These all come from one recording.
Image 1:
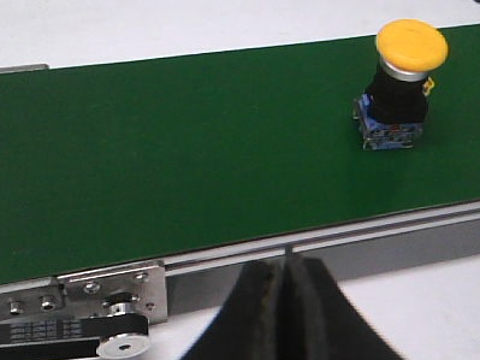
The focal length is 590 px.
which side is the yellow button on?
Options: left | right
right
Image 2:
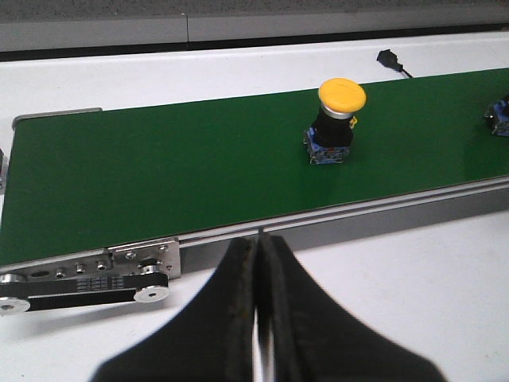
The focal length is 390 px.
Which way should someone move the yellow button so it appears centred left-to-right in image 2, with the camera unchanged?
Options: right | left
left
